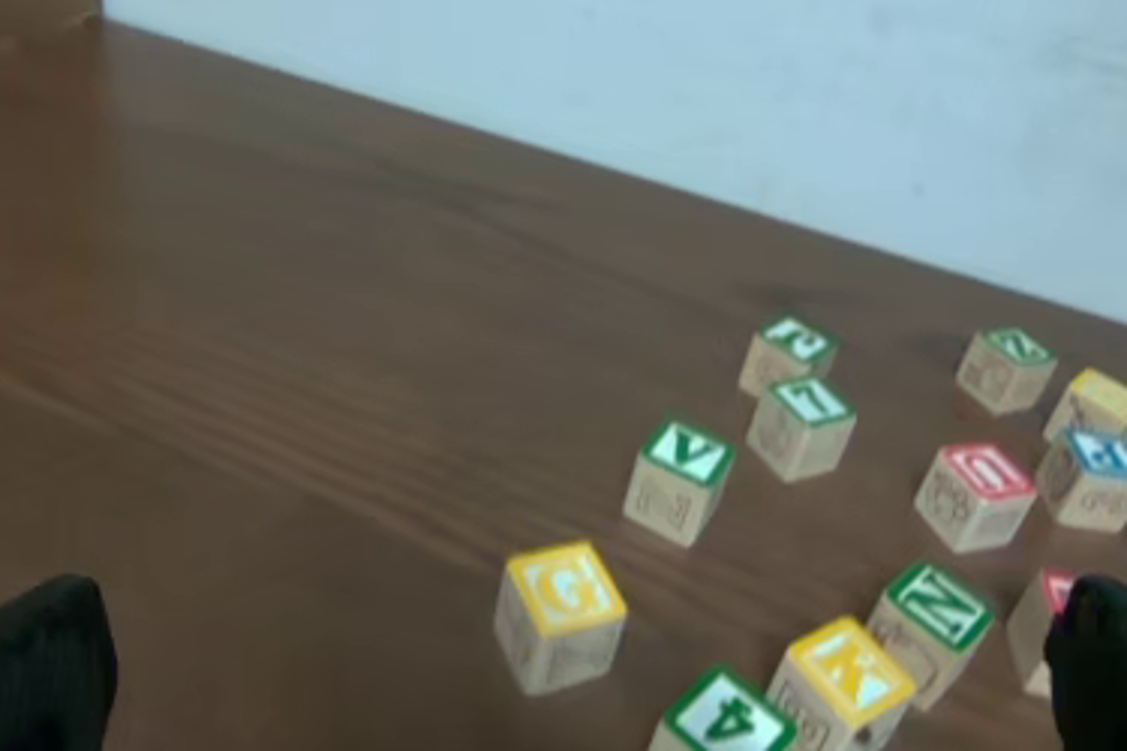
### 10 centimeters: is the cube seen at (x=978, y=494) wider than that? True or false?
false

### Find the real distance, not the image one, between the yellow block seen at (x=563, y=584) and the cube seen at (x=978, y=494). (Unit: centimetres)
17.7 centimeters

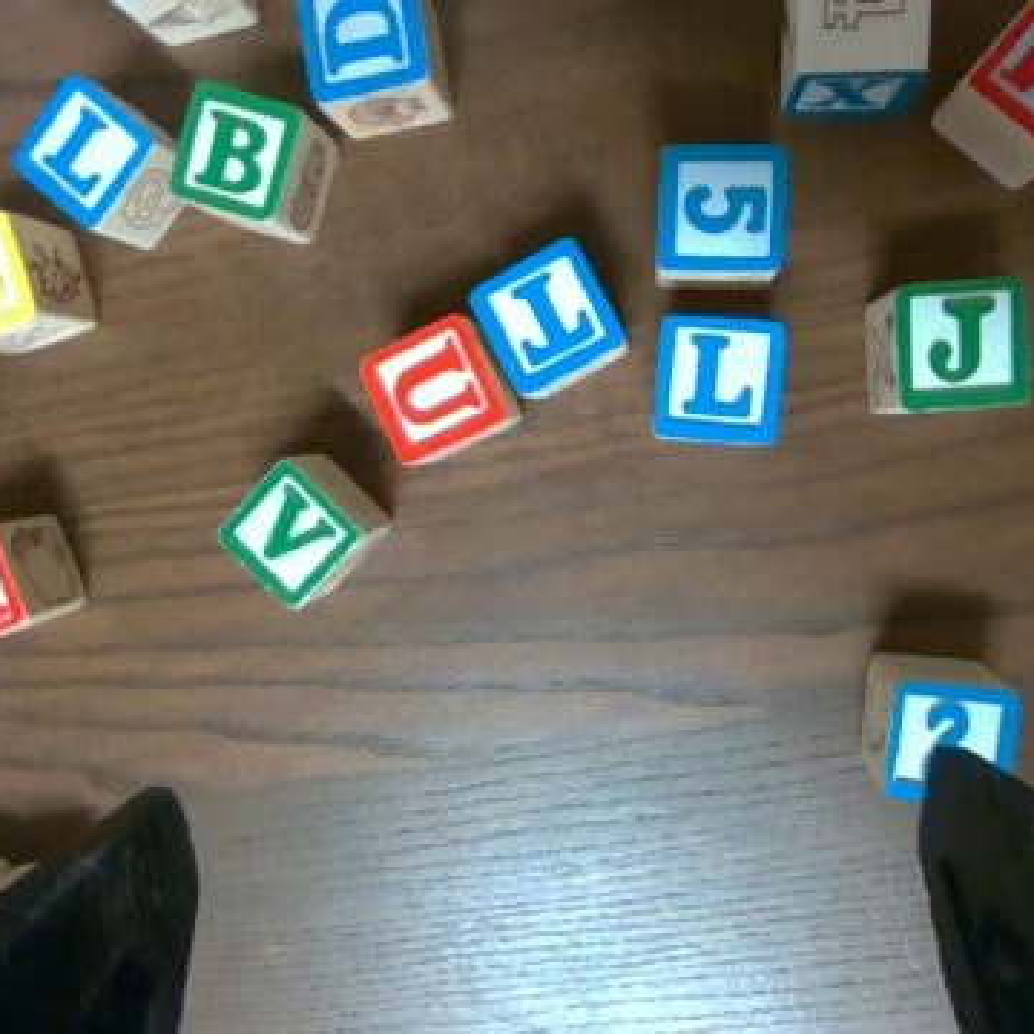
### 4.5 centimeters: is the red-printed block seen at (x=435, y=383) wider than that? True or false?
false

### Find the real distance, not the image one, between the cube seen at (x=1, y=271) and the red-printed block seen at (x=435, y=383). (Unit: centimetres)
12.2 centimeters

